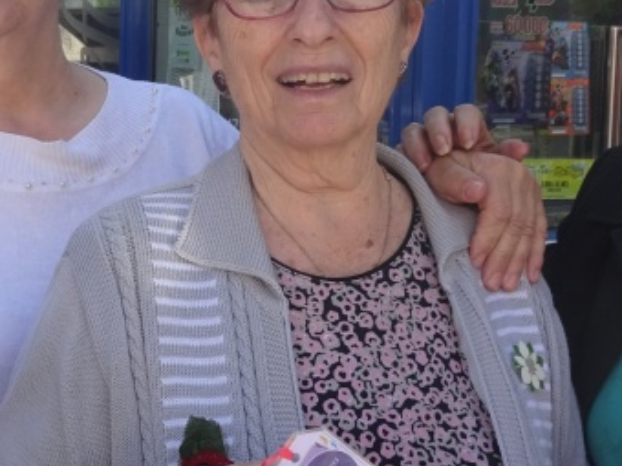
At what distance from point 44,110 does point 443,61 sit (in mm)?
1679

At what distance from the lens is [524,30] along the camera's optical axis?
155 inches

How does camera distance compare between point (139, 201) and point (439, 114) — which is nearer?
point (139, 201)

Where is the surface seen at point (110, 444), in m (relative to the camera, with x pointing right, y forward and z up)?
(-0.29, 1.79, -0.31)

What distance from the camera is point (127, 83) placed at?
2549 millimetres

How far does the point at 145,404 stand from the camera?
5.84ft

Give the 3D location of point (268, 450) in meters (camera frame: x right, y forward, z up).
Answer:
(-0.06, 1.78, -0.31)

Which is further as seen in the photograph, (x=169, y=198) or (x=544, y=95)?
(x=544, y=95)

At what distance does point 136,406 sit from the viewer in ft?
5.83

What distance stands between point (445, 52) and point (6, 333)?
202cm

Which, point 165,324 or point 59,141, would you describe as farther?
point 59,141

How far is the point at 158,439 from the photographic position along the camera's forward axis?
1.77m

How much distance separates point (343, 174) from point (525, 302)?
0.37m

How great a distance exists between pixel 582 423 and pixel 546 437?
20 cm

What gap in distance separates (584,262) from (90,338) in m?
0.98

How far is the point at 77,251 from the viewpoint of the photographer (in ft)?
6.20

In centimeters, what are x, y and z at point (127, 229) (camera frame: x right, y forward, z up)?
(-29, 191, 1)

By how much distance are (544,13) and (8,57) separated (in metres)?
2.15

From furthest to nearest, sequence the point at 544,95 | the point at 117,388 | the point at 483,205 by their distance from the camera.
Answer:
the point at 544,95
the point at 483,205
the point at 117,388

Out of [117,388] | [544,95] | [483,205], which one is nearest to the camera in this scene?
[117,388]

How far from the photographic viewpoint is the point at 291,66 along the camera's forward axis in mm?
1941

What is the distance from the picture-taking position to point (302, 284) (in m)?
1.95

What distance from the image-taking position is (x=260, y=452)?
178 centimetres
